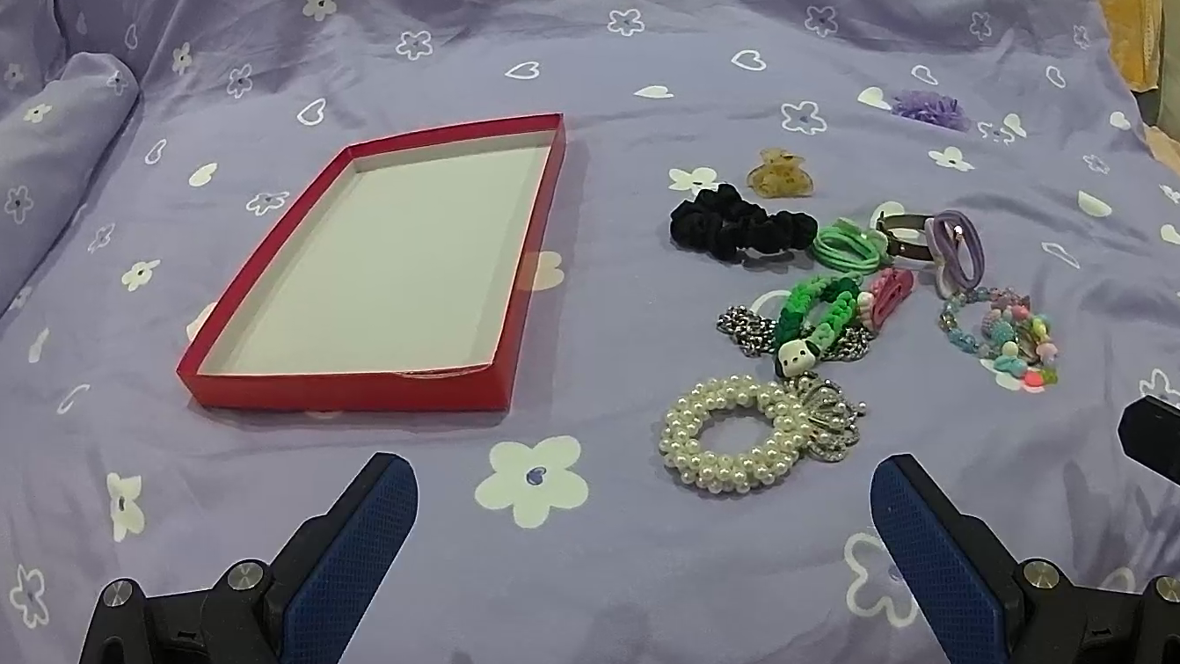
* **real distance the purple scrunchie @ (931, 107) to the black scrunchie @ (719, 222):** 0.31 meters
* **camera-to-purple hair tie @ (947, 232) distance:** 0.29 meters
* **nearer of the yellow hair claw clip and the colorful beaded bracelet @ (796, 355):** the colorful beaded bracelet
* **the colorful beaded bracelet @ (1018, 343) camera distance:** 0.25 meters
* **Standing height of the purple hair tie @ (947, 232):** 0.03 meters
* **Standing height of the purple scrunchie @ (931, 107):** 0.03 meters
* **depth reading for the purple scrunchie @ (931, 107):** 0.46 meters
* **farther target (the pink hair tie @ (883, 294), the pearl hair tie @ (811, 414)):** the pink hair tie
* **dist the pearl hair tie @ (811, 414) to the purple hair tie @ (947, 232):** 0.16 meters
